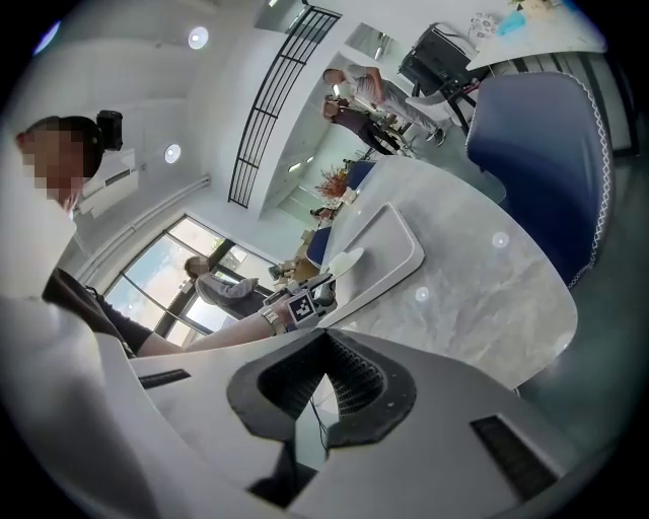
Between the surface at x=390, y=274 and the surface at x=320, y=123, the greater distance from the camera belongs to the surface at x=320, y=123.
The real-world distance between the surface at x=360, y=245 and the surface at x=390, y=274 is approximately 0.2 metres.
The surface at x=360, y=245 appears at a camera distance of 0.5 metres.
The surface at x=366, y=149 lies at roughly 5.0 metres from the camera.
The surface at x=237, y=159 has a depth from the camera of 3.6 metres.
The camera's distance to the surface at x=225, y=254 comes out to 3.7 metres.
